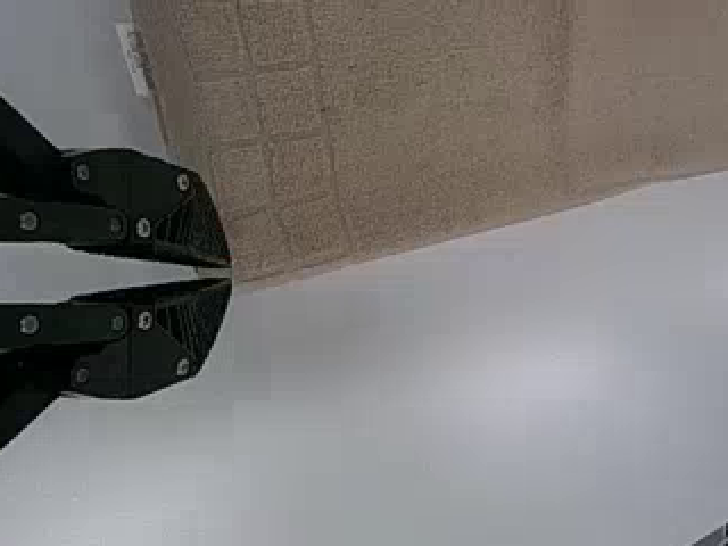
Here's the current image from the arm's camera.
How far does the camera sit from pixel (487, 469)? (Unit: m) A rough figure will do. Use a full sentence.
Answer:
The depth of pixel (487, 469) is 0.34 metres.
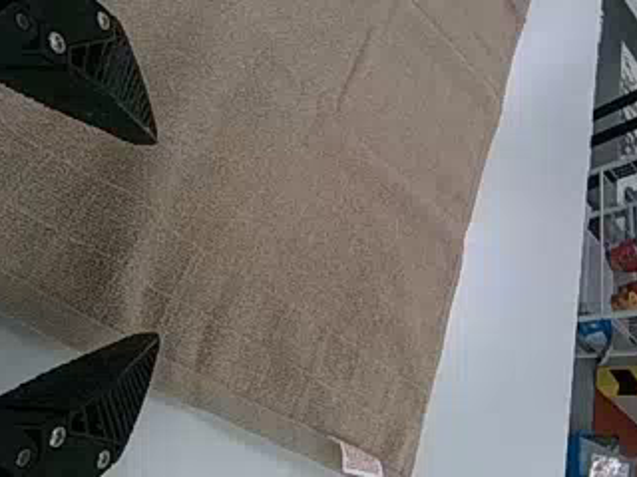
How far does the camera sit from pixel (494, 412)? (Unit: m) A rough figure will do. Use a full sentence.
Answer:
The depth of pixel (494, 412) is 0.33 metres.
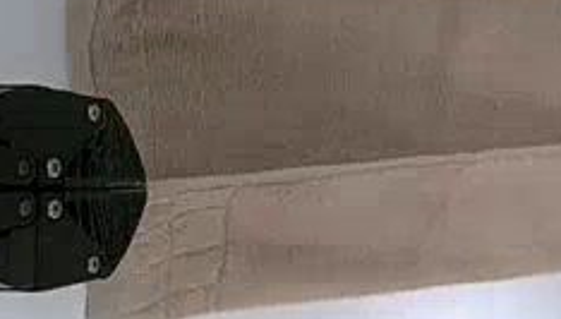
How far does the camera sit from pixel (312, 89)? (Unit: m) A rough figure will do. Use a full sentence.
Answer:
The depth of pixel (312, 89) is 0.32 metres.
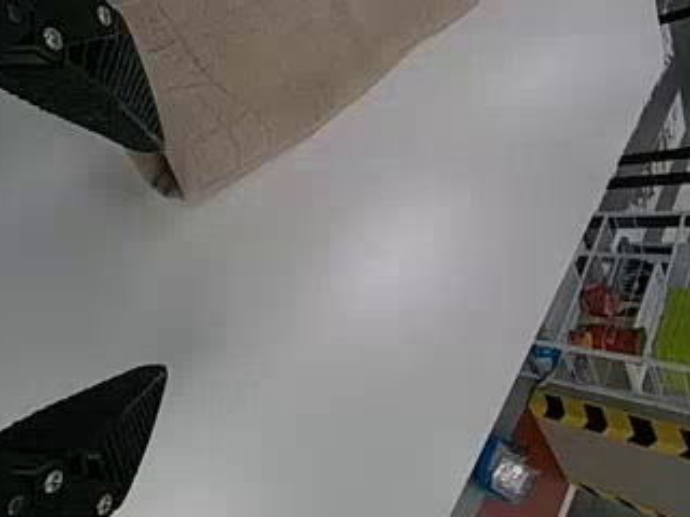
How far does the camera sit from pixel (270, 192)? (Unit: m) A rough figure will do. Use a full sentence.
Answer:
The depth of pixel (270, 192) is 0.34 metres.
